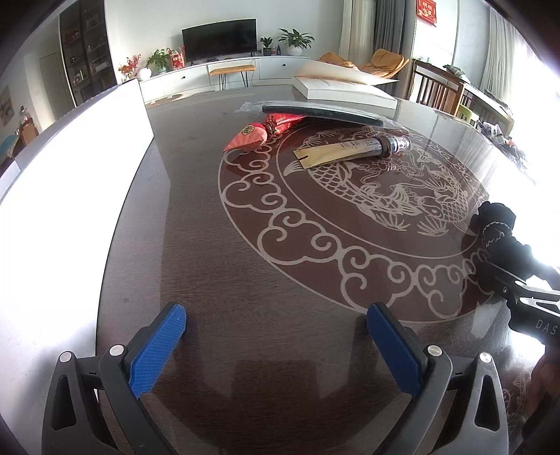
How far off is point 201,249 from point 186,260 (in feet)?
0.04

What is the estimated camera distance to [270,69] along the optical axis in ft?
6.59

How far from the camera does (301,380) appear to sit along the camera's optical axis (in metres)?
0.09

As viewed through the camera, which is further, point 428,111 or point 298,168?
point 428,111

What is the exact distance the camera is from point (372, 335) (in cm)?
9.8

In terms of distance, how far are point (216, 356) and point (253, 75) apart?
286.1cm

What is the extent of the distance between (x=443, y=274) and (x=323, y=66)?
422mm

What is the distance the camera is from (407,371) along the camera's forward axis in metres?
0.06

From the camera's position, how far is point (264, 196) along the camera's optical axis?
0.562ft

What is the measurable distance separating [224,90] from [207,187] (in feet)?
1.22

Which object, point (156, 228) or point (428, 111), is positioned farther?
point (428, 111)

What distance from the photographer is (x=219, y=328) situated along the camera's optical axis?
4.37 inches

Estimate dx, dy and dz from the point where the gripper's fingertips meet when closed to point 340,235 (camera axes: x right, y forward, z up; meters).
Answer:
(0.047, 0.017, 0.040)

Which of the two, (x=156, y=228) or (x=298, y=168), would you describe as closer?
(x=156, y=228)

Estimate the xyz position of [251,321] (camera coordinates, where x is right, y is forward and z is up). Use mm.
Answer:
(-13, 114, -43)

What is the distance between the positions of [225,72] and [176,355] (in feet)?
8.65

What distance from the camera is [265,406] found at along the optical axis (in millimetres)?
86

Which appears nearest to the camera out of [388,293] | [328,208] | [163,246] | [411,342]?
[411,342]

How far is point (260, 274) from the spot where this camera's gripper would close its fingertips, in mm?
18

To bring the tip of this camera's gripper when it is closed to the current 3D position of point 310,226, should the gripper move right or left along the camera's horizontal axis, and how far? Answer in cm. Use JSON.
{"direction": "right", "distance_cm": 2.6}

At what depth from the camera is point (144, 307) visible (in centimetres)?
11.6

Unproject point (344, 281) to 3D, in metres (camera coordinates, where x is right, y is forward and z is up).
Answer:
(0.043, 0.127, -0.024)

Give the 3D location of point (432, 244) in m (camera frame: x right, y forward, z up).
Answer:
(0.129, 0.143, -0.001)

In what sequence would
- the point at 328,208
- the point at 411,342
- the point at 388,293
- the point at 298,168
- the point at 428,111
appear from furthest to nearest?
1. the point at 428,111
2. the point at 298,168
3. the point at 328,208
4. the point at 388,293
5. the point at 411,342

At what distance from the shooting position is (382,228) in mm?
152

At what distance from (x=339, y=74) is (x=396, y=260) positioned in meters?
0.44

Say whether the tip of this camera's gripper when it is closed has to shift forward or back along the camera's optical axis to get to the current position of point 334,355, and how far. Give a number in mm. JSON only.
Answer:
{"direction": "back", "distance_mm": 29}
